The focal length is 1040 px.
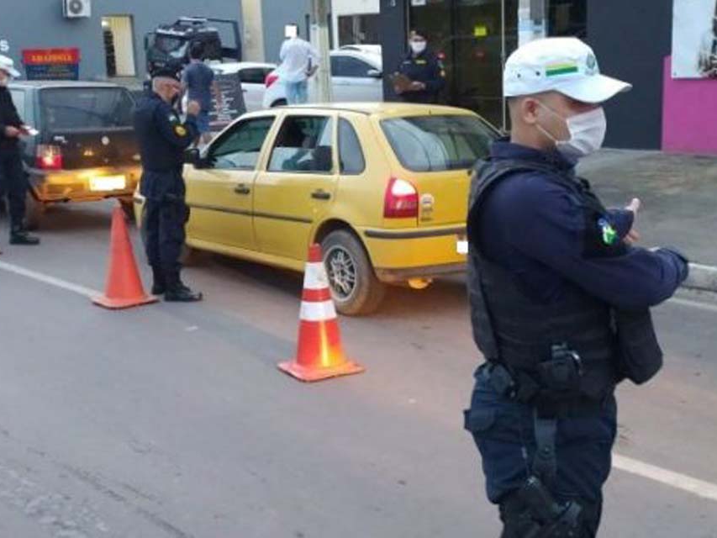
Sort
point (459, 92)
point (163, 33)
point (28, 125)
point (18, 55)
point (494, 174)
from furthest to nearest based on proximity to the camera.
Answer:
point (18, 55), point (163, 33), point (459, 92), point (28, 125), point (494, 174)

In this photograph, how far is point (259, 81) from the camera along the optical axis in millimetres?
22011

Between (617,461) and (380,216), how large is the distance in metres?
2.91

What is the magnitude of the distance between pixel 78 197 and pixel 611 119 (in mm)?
7246

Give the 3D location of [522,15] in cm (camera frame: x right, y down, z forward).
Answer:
(190, -293, 1207)

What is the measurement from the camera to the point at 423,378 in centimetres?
599

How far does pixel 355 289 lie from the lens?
291 inches

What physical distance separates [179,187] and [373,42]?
33.8 metres

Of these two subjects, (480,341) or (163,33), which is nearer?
(480,341)

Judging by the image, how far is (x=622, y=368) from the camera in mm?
2495

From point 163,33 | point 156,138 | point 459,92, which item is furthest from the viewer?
point 163,33

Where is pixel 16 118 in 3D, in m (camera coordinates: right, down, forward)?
(-3.38, -1.49, 10.33)

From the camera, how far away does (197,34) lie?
2685 cm

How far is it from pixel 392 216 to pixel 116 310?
7.27 feet

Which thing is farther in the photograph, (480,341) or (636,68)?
(636,68)

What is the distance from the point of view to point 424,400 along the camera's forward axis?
18.3 feet

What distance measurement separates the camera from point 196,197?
347 inches

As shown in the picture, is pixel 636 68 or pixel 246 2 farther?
pixel 246 2

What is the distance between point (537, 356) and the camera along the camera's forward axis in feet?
8.06

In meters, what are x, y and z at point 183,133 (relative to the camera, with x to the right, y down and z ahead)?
(-1.30, -1.01, 7.75)

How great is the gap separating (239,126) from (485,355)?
627cm

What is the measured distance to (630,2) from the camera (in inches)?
541

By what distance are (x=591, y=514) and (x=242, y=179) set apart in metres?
5.99
